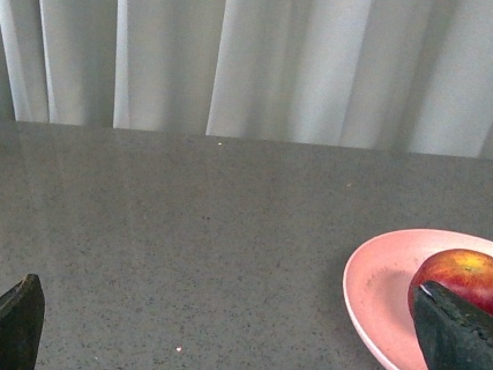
The apple right of the gripper?
[a] No
[b] Yes
Answer: b
How far does the TCP still need to travel forward to reach the level of the plate @ (381, 268)?
[a] 6.3 cm
[b] 13.4 cm
[c] 28.6 cm
Answer: c
Left/right offset of the plate @ (381, 268) with respect to the end effector?
[a] left: 19.3 cm
[b] right: 19.3 cm
Answer: b
how far do the fingers have to go forward to get to the apple
[a] 20.2 cm
[b] 38.4 cm
Answer: a
